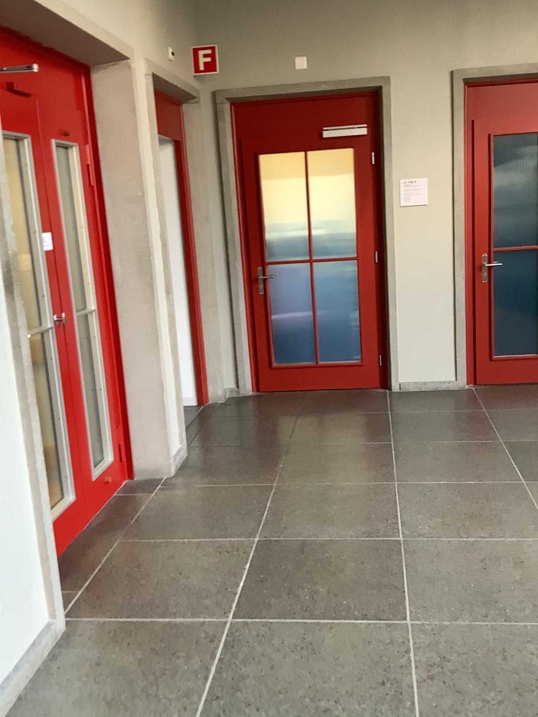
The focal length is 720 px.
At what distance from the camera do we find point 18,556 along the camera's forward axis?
260 cm

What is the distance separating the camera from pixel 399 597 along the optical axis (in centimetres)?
290

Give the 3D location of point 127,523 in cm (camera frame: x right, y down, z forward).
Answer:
(-73, 84, 376)

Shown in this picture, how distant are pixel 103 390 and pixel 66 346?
542 mm

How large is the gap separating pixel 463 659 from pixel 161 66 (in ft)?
12.6

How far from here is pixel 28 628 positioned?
2.67 meters

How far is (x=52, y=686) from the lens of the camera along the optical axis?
252 cm

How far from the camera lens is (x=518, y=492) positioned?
12.4ft

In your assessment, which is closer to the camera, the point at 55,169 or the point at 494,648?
the point at 494,648

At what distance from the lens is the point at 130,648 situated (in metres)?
2.70

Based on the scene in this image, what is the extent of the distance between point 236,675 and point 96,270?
2383mm

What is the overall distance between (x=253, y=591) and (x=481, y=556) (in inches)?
39.5

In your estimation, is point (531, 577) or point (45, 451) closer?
point (531, 577)

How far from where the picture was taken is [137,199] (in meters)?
4.12

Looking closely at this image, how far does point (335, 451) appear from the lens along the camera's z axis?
461 cm

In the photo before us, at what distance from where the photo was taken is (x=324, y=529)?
3537 millimetres

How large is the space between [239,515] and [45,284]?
1507mm

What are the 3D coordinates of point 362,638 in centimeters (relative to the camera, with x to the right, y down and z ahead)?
(34, 102, 266)

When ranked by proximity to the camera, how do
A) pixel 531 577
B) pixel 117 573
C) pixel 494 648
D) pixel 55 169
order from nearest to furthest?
pixel 494 648, pixel 531 577, pixel 117 573, pixel 55 169

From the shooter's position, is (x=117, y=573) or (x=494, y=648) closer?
(x=494, y=648)

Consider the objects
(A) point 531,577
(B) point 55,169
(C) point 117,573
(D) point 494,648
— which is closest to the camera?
(D) point 494,648

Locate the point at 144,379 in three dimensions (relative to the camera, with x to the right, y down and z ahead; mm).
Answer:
(-727, 125, 4249)

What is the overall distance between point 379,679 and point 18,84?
283 centimetres
